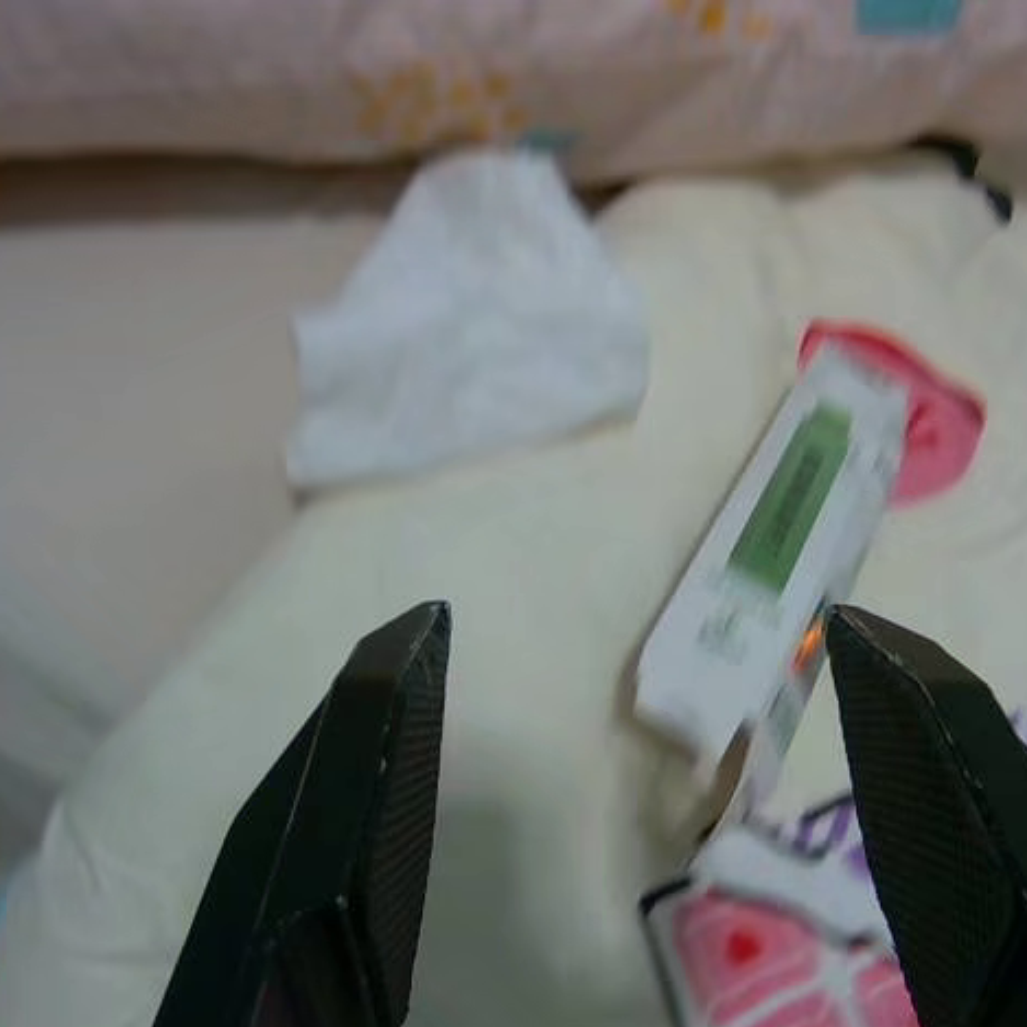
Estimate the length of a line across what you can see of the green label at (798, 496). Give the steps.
Real span ≈ 1.5 cm
Opposite edges: (769, 482), (820, 507)
Span in pixels = sqrt((820 - 769)^2 + (507 - 482)^2) = 57 px
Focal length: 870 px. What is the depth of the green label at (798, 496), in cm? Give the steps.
Distance from the camera = focal length * real span / span in pixels = 870 * 1.5 / 57 = 22.9 cm
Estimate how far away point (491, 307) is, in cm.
24.1
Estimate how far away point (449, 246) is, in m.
0.27
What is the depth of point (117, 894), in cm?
19.4
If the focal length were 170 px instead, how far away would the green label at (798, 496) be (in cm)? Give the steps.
Distance from the camera = focal length * real span / span in pixels = 170 * 1.5 / 57 = 4.5 cm
